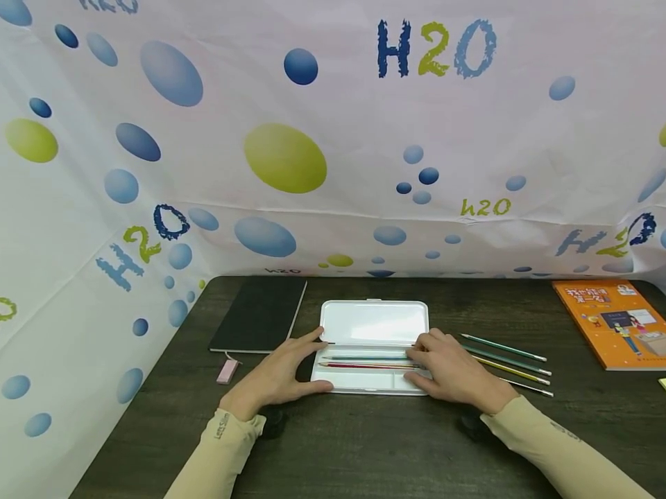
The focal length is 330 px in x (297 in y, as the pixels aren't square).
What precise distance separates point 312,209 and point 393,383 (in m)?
0.350

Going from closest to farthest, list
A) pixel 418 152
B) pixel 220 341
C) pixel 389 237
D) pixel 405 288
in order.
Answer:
pixel 418 152 → pixel 389 237 → pixel 220 341 → pixel 405 288

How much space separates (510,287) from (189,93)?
69.8cm

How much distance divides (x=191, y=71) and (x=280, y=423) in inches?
21.09

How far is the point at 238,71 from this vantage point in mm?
396

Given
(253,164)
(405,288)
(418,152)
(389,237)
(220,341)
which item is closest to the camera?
(418,152)

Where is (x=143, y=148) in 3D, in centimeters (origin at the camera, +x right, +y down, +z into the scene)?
(-29.3, -17.5, 54.0)

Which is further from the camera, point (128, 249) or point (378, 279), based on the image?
point (378, 279)

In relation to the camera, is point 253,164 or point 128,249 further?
point 128,249

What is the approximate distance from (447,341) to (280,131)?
1.400 ft

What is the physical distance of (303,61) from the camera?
372 mm

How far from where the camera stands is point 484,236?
0.538 m

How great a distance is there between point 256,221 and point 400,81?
0.361m

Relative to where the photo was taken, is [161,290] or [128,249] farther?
[161,290]

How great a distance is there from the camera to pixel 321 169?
0.485 metres

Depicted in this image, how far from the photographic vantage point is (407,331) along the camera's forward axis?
0.588 m

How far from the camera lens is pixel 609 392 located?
477 millimetres

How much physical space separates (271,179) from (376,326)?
1.111 feet

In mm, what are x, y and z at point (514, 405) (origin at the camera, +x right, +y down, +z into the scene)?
(239, 229, 410)

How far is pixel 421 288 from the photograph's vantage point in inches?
28.53

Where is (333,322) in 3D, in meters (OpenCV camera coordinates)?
(0.002, 0.152, 0.616)

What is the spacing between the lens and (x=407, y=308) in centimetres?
60.5

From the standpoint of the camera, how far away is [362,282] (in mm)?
794
